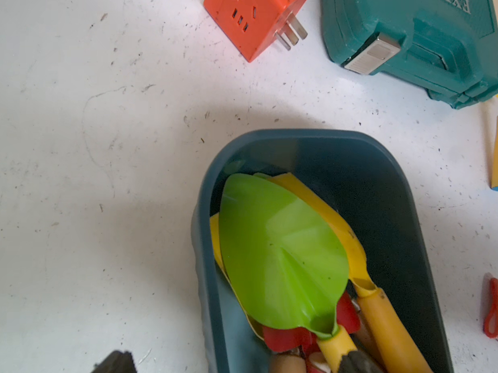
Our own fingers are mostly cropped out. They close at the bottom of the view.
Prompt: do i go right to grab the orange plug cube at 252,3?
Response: yes

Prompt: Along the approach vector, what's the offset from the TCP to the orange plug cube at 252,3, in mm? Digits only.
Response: 180

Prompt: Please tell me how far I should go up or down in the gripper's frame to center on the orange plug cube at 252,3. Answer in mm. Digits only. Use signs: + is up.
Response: 127

